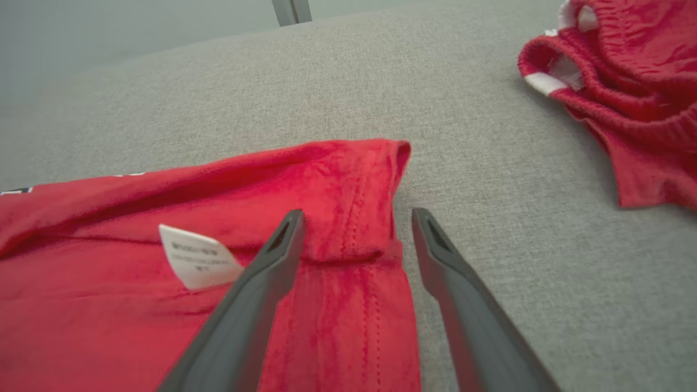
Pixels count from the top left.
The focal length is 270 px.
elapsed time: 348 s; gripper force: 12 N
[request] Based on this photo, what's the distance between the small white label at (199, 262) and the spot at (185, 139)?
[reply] 13.0 centimetres.
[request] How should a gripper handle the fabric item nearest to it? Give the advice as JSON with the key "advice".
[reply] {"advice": "Pinch the cloth gently at an edge or corner, avoid pulling on the tag, and move slowly so it does not bunch up."}
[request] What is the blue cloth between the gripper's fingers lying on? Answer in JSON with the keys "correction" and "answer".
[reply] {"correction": "The cloth by the fingers is red, not blue.", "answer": "It is lying on a grey surface."}
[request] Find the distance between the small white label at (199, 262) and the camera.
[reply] 9.6 centimetres.
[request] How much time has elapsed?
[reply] The elapsed time is 348 s.
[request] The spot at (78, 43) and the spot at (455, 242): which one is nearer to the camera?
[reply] The spot at (455, 242).
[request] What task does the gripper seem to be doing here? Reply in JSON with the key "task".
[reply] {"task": "handling or folding a piece of red clothing on a grey surface"}
